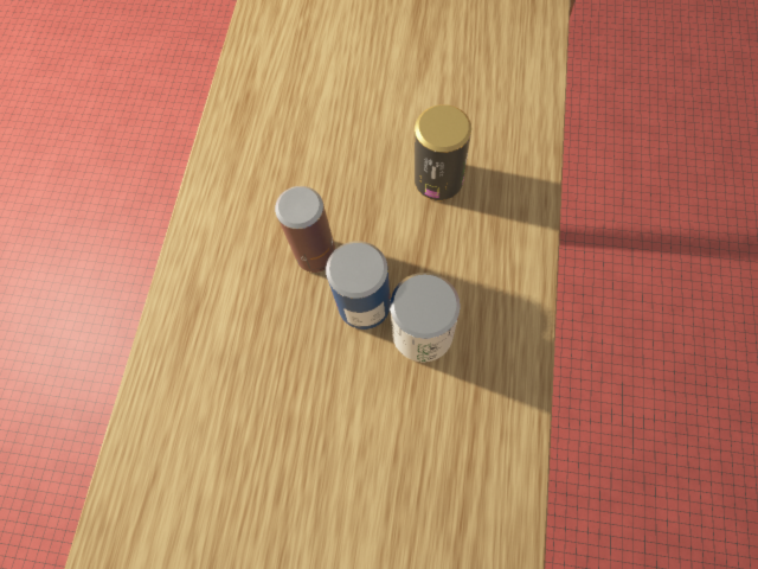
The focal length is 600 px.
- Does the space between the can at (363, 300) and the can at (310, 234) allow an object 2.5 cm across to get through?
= Yes.
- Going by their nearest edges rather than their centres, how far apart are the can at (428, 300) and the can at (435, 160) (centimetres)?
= 14.6
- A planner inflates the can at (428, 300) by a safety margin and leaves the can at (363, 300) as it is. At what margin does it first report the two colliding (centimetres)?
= 1.1
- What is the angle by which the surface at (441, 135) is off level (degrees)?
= 0
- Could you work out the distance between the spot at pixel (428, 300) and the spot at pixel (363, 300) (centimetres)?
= 6.9
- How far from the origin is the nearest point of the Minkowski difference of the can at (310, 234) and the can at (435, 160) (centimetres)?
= 13.5
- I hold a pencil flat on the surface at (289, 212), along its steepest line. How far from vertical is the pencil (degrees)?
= 90
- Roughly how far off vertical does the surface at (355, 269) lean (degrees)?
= 90
